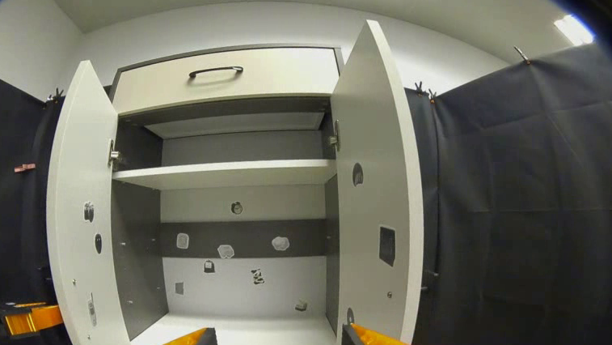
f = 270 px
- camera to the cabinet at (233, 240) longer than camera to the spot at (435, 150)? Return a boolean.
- False
